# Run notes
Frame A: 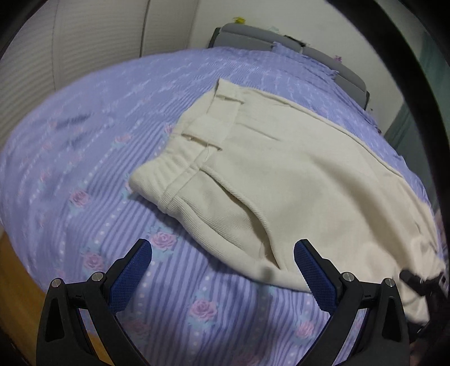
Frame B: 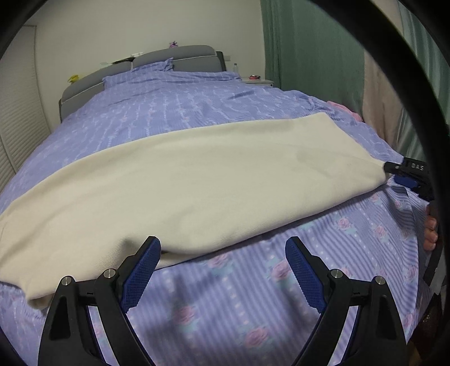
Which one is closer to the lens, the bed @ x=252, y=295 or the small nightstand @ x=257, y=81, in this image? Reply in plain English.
The bed is closer.
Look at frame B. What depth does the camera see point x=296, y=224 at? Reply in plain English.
Somewhere near 17.1 centimeters.
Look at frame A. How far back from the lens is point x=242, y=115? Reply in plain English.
I'd say 24.1 centimeters.
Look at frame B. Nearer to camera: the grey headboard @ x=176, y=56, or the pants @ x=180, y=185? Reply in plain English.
That would be the pants.
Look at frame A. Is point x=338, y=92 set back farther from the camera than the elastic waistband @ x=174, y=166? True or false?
True.
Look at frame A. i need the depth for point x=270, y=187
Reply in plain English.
Looks like 15.8 centimeters.
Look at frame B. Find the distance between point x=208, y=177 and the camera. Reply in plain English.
Approximately 22.4 centimeters.
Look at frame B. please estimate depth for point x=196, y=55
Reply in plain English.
It's about 134.8 centimeters away.
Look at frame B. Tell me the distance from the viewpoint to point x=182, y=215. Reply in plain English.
17.8 centimeters, roughly.
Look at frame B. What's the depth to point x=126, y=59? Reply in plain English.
Around 119.7 centimeters.
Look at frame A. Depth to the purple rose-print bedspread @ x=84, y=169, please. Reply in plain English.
Around 14.8 centimeters.
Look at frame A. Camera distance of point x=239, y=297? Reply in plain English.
About 11.8 centimeters from the camera.
